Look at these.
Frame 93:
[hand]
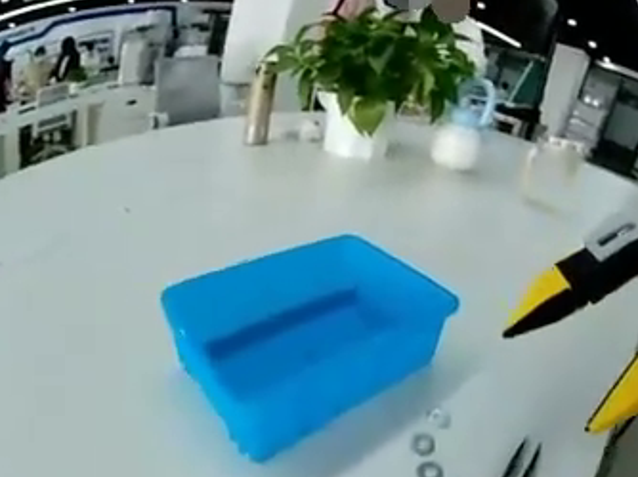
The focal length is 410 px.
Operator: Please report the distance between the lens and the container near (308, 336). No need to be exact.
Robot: 298 millimeters
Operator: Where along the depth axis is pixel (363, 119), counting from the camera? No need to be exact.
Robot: 711 millimeters
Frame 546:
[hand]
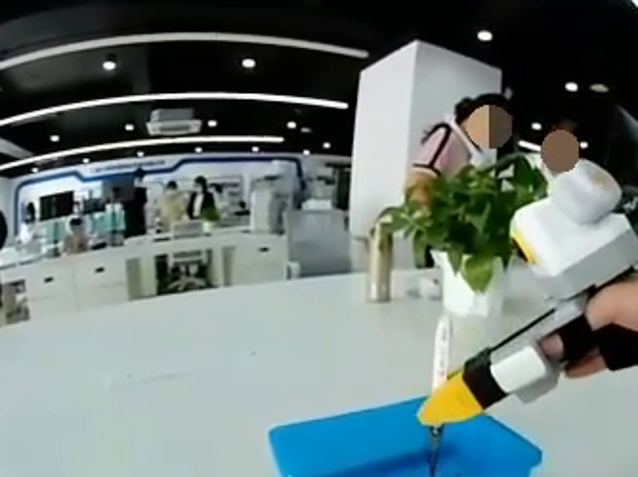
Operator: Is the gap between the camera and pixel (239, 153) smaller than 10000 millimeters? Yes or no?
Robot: Yes
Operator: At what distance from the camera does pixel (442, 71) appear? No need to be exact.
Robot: 3050 millimeters
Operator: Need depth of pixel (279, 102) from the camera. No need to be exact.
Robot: 4959 millimeters
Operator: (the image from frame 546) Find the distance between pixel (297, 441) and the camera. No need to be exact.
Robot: 281 millimeters
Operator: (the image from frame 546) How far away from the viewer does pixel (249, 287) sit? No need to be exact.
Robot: 1147 millimeters
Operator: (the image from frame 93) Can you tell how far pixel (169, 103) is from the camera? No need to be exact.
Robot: 2349 millimeters
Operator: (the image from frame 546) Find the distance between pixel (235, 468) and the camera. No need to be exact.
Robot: 314 millimeters
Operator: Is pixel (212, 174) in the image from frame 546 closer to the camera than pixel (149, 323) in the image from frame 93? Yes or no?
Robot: No
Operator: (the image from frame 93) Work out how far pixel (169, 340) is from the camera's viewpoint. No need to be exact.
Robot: 296 millimeters
